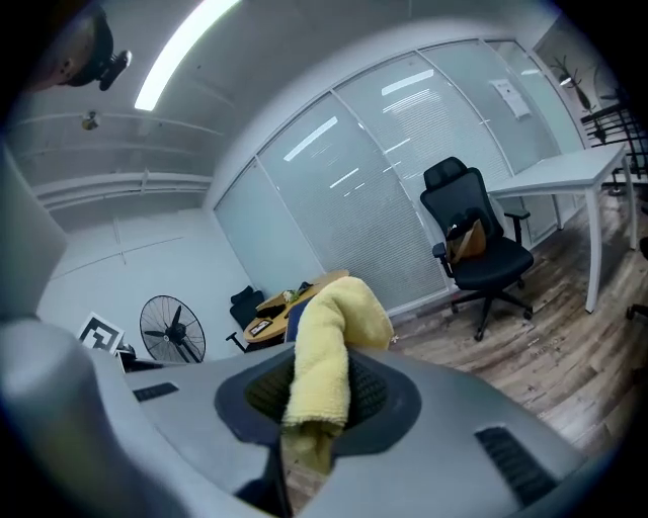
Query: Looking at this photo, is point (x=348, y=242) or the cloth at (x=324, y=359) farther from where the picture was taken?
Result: point (x=348, y=242)
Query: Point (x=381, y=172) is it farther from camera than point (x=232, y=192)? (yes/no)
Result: no
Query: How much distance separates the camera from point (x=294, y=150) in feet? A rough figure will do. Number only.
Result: 4
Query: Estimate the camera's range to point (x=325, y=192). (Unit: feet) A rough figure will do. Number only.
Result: 4
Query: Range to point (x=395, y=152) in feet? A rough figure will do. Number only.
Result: 3
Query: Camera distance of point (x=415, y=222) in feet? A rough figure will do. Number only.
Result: 4
